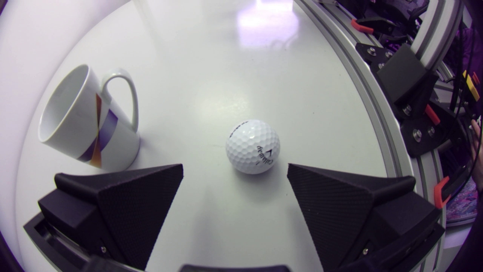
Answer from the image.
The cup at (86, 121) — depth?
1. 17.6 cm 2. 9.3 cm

2

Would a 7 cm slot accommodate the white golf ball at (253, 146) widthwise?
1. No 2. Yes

2

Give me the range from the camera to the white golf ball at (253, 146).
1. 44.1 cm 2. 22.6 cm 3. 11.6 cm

3

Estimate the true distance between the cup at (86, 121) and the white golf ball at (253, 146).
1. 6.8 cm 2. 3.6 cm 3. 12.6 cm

3

